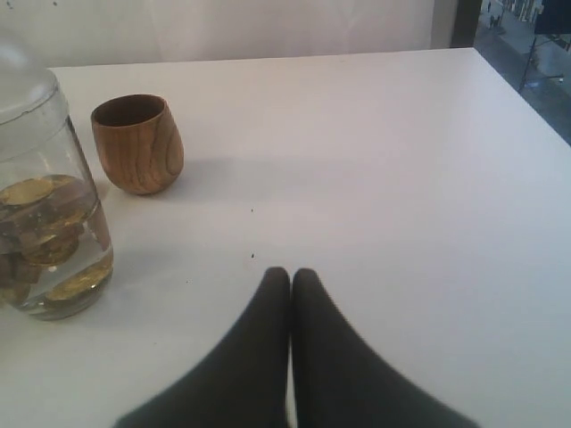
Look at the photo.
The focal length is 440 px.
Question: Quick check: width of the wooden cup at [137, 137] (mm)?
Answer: 72

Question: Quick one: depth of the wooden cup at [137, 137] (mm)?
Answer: 380

